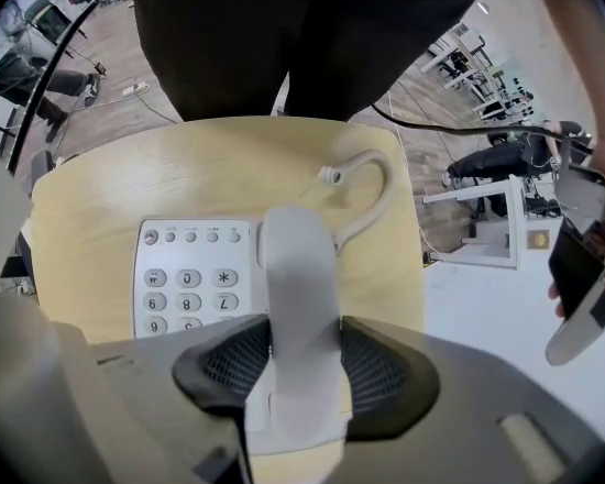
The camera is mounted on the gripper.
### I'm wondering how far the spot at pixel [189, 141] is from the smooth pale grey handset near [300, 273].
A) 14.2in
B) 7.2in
B)

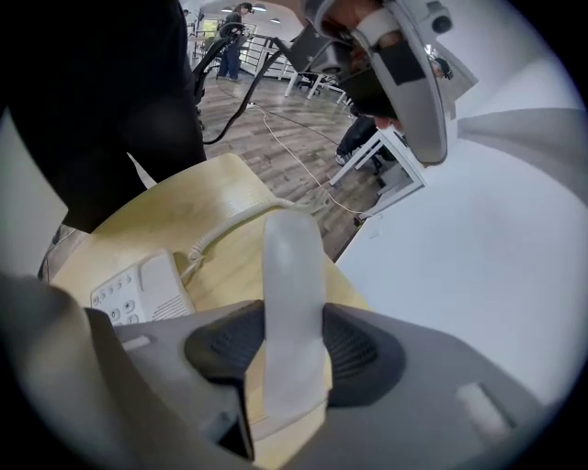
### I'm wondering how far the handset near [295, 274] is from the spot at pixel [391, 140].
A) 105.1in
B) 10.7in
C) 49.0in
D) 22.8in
C)

